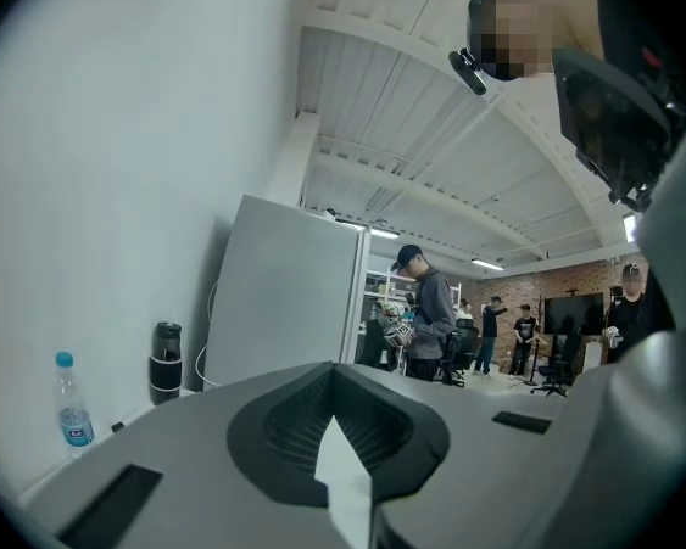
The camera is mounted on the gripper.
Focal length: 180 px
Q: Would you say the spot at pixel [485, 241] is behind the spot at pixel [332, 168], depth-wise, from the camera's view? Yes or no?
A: Yes
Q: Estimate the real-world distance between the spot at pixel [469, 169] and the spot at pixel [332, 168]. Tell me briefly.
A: About 5.7 feet.
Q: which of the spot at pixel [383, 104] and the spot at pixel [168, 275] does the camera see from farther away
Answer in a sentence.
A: The spot at pixel [383, 104] is the farther one.
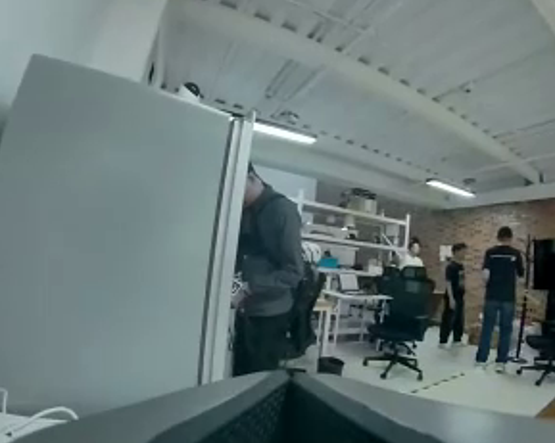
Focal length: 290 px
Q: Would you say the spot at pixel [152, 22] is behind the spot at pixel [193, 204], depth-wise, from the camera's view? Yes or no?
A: Yes
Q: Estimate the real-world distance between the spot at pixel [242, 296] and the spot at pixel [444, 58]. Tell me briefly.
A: About 8.1 feet.
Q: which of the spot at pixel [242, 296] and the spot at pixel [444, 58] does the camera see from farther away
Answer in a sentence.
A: The spot at pixel [444, 58] is the farther one.
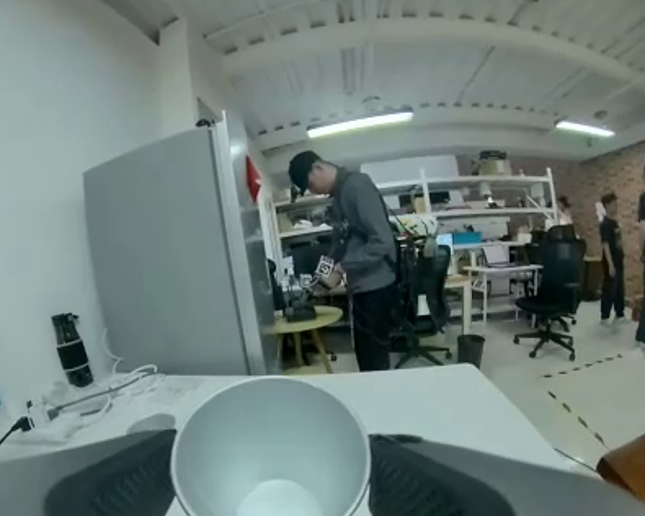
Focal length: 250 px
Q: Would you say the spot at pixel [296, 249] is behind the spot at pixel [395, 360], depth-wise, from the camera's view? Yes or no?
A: Yes
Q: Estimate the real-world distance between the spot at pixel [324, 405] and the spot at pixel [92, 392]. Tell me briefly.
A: About 2.4 feet.
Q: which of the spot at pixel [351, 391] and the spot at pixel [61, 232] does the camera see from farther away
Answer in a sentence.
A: The spot at pixel [61, 232] is the farther one.
